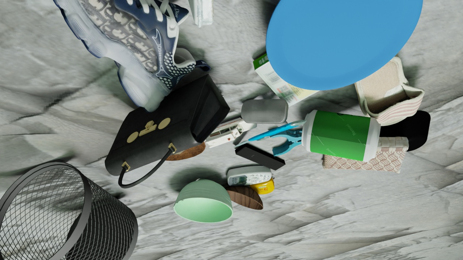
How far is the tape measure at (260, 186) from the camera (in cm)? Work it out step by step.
Edges: (249, 186), (273, 179)
Physical size parallel to the image plane: about 6.7 cm
Apparent size = sqrt((273 - 249)^2 + (186 - 179)^2) = 25 px
Focal length: about 330 px
Depth = focal length * physical size / apparent size = 330 * 6.7 / 25 = 88.4 cm
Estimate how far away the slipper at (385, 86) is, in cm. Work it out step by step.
Edges: (362, 112), (408, 81)
Physical size parallel to the image plane: about 10.7 cm
Apparent size = sqrt((408 - 362)^2 + (112 - 81)^2) = 55 px
Depth = focal length * physical size / apparent size = 330 * 10.7 / 55 = 64.2 cm
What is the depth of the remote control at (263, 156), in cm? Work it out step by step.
Edges: (237, 147), (283, 166)
Physical size parallel to the image plane: about 11.8 cm
Apparent size = sqrt((283 - 237)^2 + (166 - 147)^2) = 50 px
Depth = focal length * physical size / apparent size = 330 * 11.8 / 50 = 77.9 cm
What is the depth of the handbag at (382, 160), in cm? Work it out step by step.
Edges: (324, 155), (403, 159)
Physical size parallel to the image plane: about 19.1 cm
Apparent size = sqrt((403 - 324)^2 + (159 - 155)^2) = 79 px
Depth = focal length * physical size / apparent size = 330 * 19.1 / 79 = 79.8 cm
